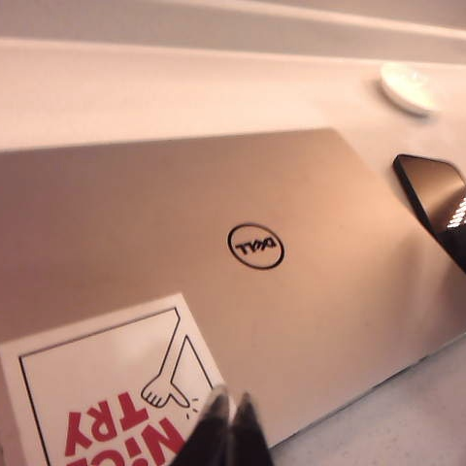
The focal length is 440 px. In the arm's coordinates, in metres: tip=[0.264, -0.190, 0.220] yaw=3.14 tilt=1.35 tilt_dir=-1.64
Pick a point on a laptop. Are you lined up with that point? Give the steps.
Laptop: pixel (199, 233)
Spot straight below the gripper: below the picture
Error right in the picture ~ -0.010 m
Error up in the picture ~ 0.167 m
Picture right, in the arm's axes = (cos(yaw), sin(yaw)) = (cos(3.14), sin(3.14)) = (-1.000, 0.002)
Picture up, in the arm's axes = (-sin(yaw), cos(yaw)) = (-0.002, -1.000)
Move = error right * picture right + error up * picture up = -0.010 * (-1.000, 0.002) + 0.167 * (-0.002, -1.000) = (0.010, -0.167) m
Target = tip + move = (0.264, -0.190) + (0.010, -0.167) = (0.274, -0.357) m
Distance to move = sqrt(0.010**2 + (-0.167)**2) = 0.167 m
Lined up (within 0.02 m)? 0.167 >= 0.02, so no
